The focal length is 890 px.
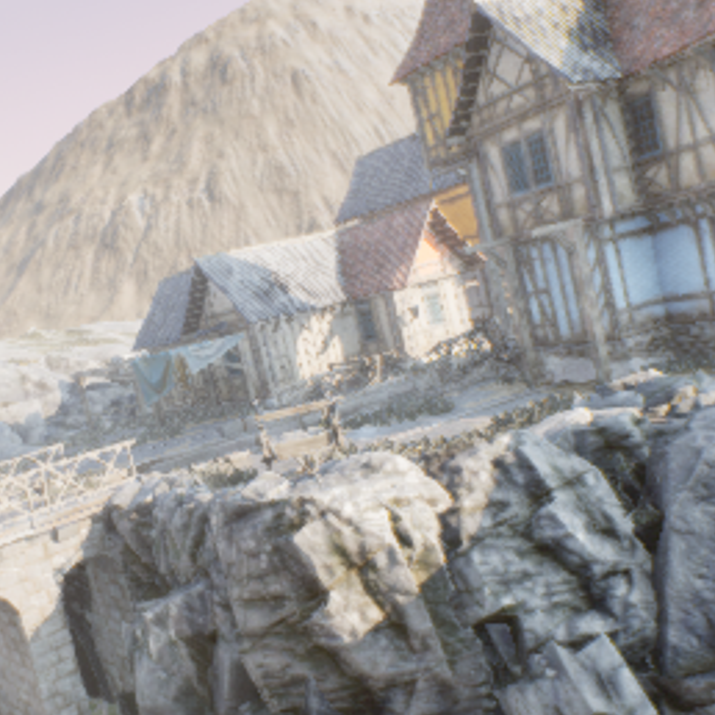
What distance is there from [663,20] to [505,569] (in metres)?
13.4

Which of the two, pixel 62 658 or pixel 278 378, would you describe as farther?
pixel 278 378

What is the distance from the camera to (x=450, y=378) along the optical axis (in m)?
27.8

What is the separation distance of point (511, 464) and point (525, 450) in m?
0.35

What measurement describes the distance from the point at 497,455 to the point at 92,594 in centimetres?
1297

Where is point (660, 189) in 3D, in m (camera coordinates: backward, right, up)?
(-22.89, 6.67, 3.79)

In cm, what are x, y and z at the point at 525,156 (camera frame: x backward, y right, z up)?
(-2452, 395, 506)

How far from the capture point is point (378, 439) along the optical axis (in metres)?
21.2

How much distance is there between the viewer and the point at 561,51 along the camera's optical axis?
75.3 ft

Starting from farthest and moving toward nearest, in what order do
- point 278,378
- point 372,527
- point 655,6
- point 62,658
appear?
1. point 278,378
2. point 655,6
3. point 62,658
4. point 372,527

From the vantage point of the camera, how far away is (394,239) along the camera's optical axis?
37.2 metres

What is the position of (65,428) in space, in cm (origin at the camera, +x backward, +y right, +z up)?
(-4125, -1437, -350)

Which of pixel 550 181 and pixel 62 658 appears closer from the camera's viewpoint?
pixel 62 658

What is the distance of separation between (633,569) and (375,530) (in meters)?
4.24

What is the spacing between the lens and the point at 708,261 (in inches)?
907

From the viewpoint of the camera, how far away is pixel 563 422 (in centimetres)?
1852

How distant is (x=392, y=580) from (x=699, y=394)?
6936 millimetres

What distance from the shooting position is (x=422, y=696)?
52.7 feet

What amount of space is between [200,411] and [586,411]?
20.8 meters

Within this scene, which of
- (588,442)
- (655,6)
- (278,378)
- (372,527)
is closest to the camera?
(372,527)

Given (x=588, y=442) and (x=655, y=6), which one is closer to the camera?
(x=588, y=442)

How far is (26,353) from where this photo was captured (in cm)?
5335

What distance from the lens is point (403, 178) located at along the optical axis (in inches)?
1674
